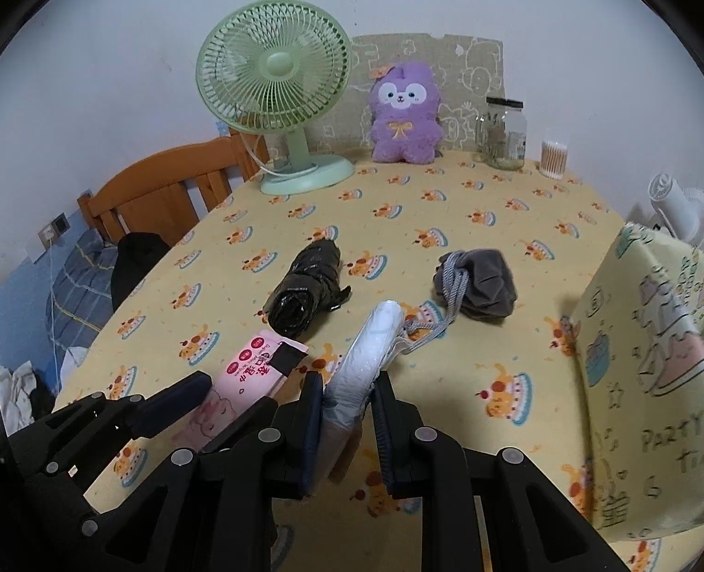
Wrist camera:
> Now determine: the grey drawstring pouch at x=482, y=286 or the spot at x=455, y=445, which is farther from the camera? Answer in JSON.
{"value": "grey drawstring pouch at x=482, y=286"}
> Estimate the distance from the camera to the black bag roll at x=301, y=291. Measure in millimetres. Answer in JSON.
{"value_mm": 175}
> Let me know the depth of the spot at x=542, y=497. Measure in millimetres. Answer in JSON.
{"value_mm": 45}
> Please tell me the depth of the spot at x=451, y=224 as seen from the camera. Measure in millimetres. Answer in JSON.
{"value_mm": 305}
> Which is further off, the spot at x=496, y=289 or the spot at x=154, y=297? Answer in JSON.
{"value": "spot at x=154, y=297"}
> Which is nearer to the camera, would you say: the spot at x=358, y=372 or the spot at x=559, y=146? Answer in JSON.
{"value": "spot at x=358, y=372"}
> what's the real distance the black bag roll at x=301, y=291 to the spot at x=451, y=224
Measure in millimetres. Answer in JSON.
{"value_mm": 207}
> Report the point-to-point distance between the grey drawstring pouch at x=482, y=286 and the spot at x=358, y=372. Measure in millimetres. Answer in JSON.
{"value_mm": 102}
